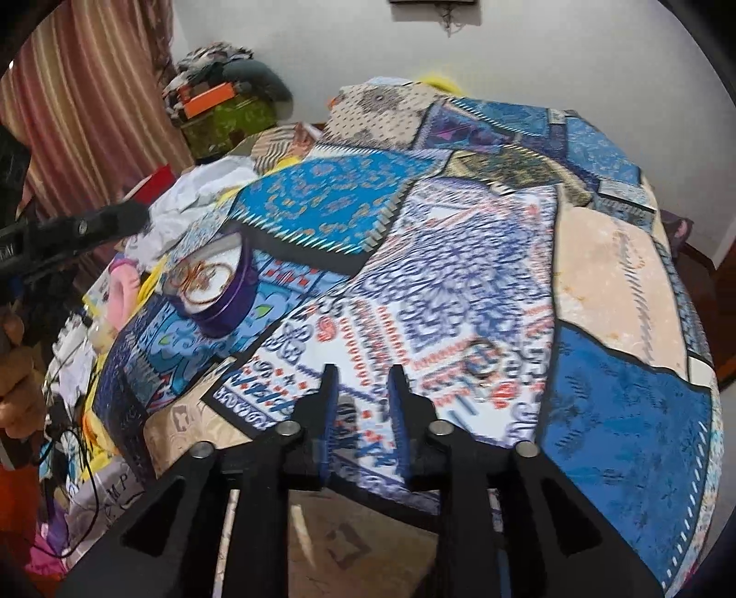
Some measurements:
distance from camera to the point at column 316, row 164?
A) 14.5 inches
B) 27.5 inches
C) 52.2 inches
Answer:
A
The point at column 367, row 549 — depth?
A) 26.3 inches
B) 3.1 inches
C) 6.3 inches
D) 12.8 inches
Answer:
B
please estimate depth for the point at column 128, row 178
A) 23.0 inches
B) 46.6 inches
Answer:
B
